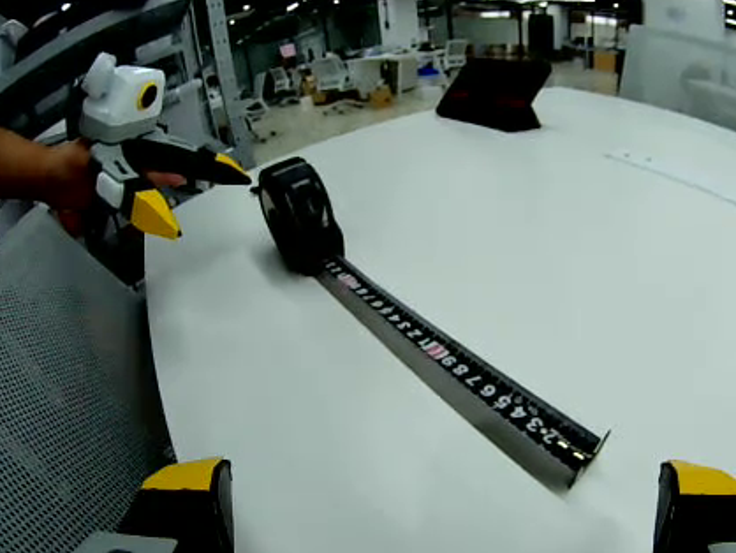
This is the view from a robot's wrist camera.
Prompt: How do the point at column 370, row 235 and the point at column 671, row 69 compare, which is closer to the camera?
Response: the point at column 370, row 235

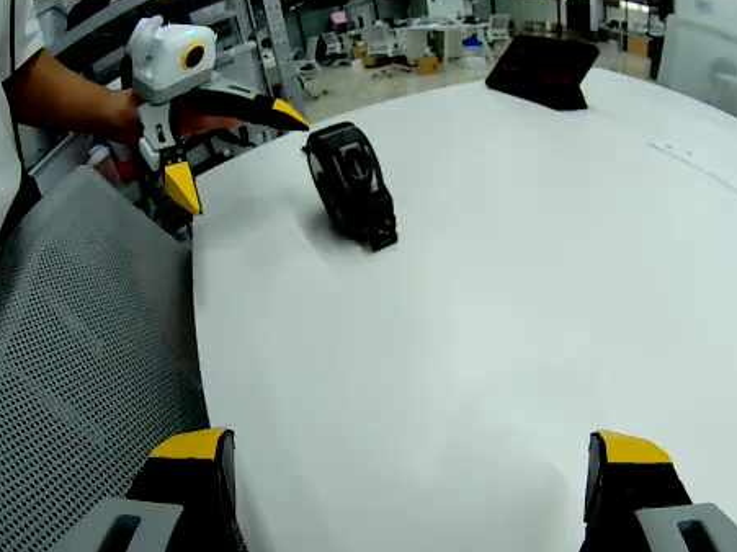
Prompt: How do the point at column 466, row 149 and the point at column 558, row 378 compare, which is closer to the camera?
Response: the point at column 558, row 378

